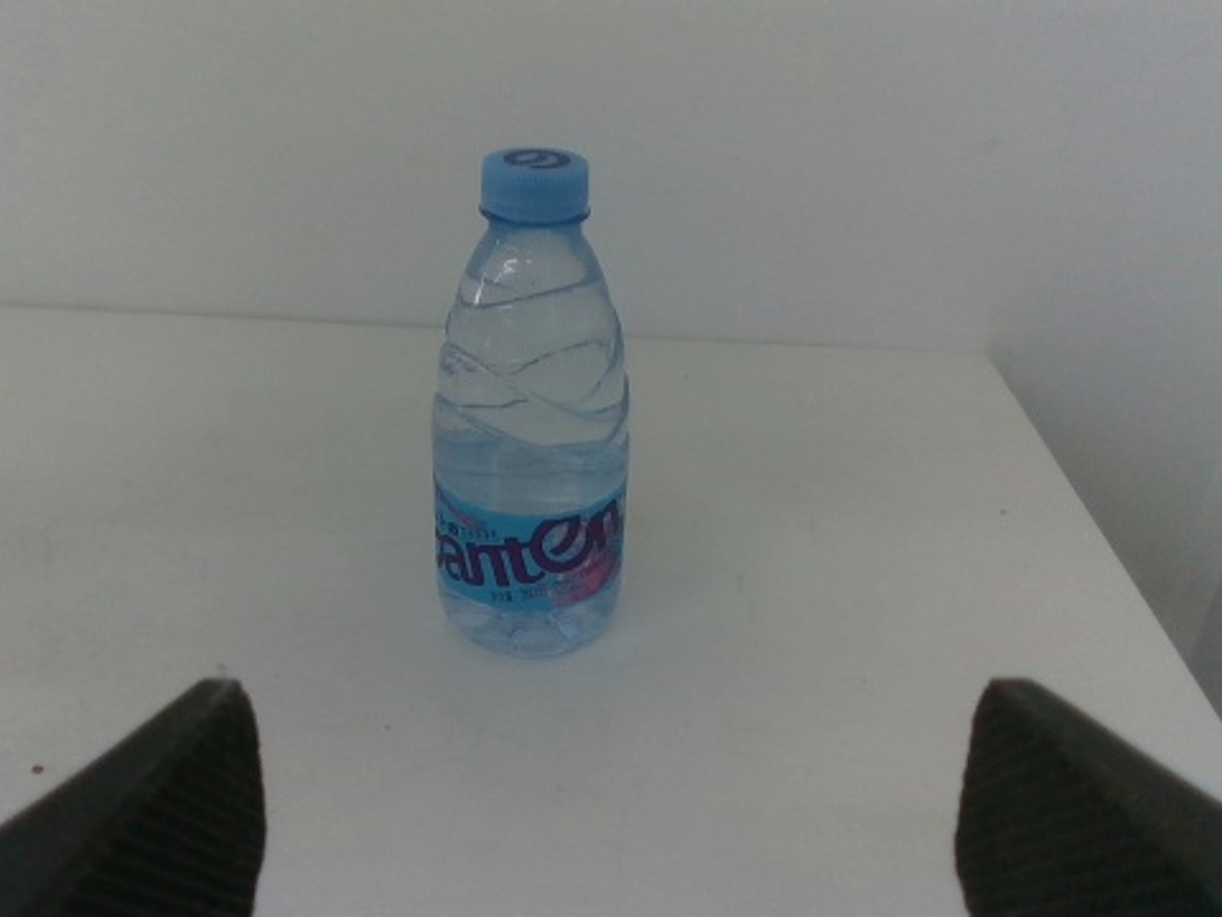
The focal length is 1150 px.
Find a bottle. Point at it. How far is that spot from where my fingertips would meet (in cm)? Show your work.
Where the fingertips would meet: pixel (616, 763), depth ≈ 11.9 cm
Bottle: pixel (533, 441), depth ≈ 34.9 cm
Ahead = object depth − fingertip depth = 34.9 − 11.9 = 23.0 cm
Right of the fingertips ≈ -1.3 cm
Down from the fingertips ≈ -3.6 cm
Straight-line distance = √(ahead² + right² + down²) = √(23.0² + (-1.3)² + (-3.6)²) = 23.3 cm
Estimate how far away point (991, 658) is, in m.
0.406
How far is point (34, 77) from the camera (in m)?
0.592
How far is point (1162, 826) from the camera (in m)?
0.085
